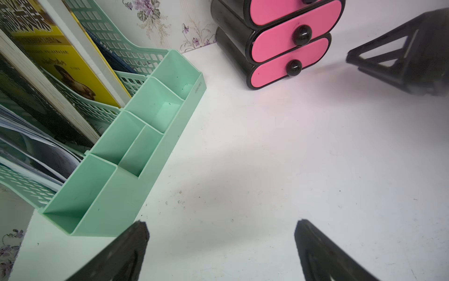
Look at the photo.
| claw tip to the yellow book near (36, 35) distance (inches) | 16 |
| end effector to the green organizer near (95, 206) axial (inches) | 3 |
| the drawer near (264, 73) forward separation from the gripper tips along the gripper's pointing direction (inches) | 11 |
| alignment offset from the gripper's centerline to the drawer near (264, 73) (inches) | right 3, up 2 |
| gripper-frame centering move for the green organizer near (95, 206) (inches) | left 6, down 3 |
